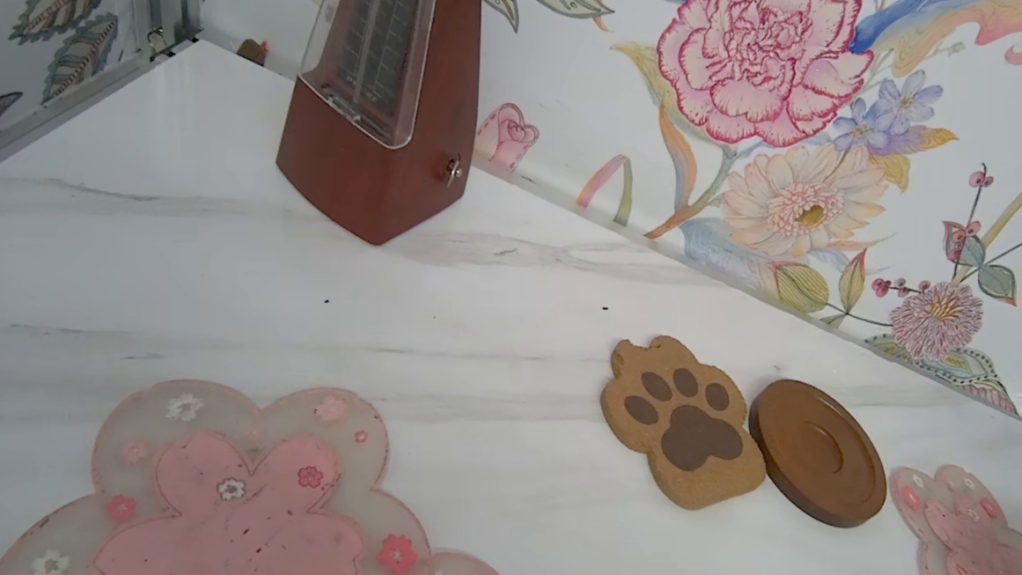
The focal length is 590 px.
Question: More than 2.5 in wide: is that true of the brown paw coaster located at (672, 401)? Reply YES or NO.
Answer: YES

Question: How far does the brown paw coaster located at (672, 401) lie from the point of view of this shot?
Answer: Approx. 40.4 cm

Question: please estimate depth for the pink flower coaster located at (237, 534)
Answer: Approx. 25.4 cm

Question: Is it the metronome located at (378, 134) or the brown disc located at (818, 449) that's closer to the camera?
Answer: The metronome

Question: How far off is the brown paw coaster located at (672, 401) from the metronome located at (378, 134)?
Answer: Approx. 24.5 cm

